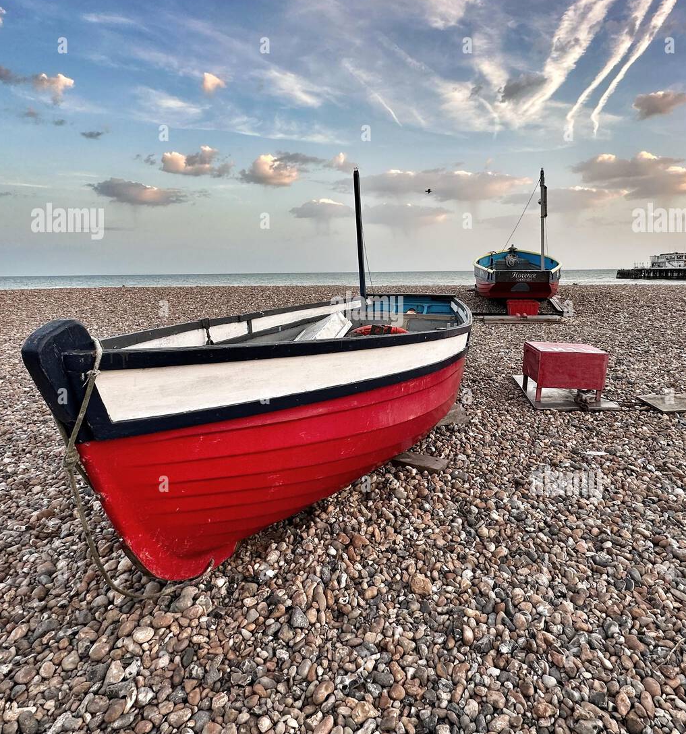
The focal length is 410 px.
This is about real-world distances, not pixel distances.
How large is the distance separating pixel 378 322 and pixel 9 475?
696 centimetres

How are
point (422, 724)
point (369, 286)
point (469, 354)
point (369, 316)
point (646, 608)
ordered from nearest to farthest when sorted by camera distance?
point (422, 724) < point (646, 608) < point (369, 316) < point (469, 354) < point (369, 286)

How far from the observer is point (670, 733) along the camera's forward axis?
2641 millimetres

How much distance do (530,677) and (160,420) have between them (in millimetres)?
3333

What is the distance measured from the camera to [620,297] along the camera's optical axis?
2729 cm

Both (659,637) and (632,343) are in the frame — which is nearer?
(659,637)

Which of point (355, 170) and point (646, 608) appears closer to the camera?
point (646, 608)

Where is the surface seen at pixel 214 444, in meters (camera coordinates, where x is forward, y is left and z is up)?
(3.59, 1.07, -0.65)

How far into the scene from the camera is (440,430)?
7.11 m

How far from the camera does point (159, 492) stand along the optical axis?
350 cm

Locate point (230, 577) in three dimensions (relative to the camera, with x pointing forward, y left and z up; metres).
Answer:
(4.16, 1.06, -2.01)

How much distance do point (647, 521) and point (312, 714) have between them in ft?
13.2

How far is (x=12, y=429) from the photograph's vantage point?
26.4ft

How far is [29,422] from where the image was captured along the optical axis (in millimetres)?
8330

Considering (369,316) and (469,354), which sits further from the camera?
(469,354)

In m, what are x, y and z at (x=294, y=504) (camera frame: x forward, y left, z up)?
(4.43, 0.49, -1.43)

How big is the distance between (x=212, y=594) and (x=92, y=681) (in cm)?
97

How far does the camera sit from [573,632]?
11.0 ft

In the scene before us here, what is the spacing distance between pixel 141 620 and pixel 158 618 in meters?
0.15

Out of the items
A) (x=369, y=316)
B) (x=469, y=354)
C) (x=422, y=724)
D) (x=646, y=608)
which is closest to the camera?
(x=422, y=724)

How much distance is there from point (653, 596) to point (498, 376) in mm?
6889

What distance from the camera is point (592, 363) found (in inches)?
292

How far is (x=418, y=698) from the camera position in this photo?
2979mm
